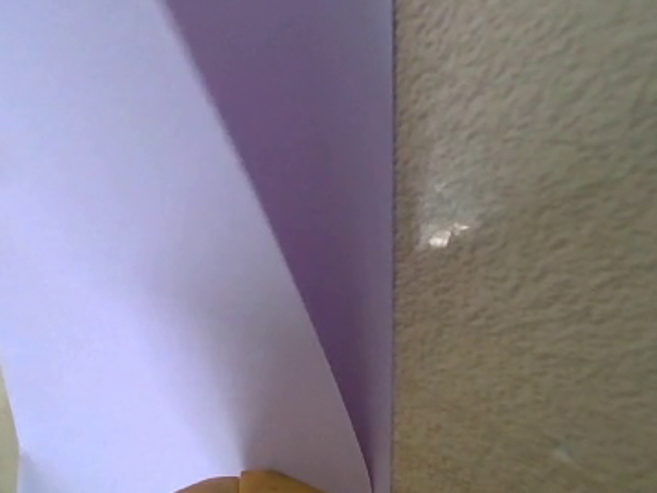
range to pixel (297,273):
6.3 cm
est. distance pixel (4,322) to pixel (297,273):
8.8 cm
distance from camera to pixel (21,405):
14.8 cm
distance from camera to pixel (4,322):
12.9 cm
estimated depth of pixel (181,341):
8.4 cm
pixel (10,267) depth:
11.2 cm
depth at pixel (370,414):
6.8 cm
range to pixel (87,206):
8.3 cm
